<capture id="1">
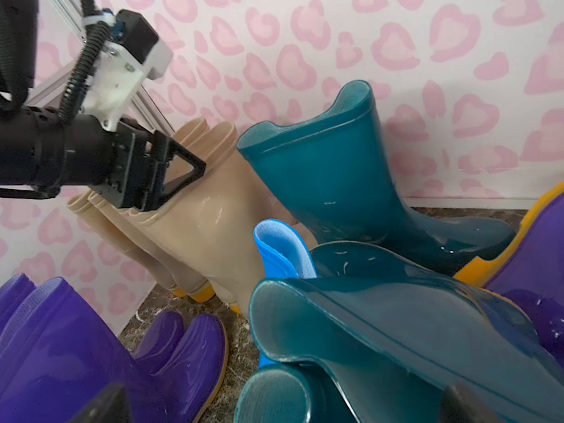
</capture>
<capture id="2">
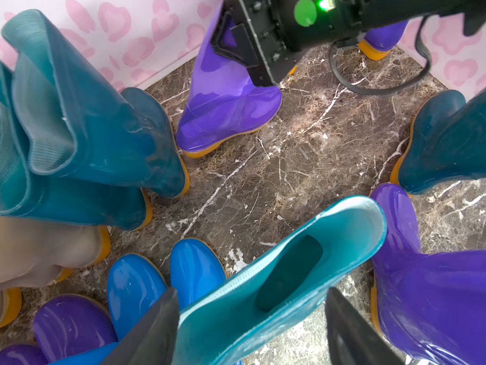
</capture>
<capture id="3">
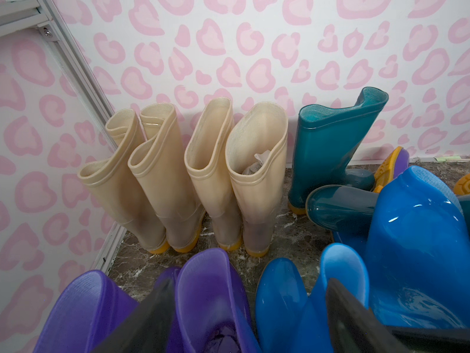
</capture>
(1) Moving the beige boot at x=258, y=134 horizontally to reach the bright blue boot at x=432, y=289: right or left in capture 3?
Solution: Right
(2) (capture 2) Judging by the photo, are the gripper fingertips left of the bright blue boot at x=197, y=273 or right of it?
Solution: Right
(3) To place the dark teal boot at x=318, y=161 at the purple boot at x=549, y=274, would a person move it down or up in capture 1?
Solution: Down
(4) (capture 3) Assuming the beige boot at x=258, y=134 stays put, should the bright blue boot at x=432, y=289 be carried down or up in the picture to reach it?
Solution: Up
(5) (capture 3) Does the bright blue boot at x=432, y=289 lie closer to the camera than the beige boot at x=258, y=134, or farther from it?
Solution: Closer
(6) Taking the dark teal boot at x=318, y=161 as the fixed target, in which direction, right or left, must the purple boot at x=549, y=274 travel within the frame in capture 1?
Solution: Left
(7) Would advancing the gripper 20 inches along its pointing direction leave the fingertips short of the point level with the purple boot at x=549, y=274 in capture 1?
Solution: No
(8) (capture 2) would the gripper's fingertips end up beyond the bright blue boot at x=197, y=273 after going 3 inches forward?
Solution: No
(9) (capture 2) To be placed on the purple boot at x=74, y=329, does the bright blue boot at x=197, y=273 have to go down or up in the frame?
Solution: Down
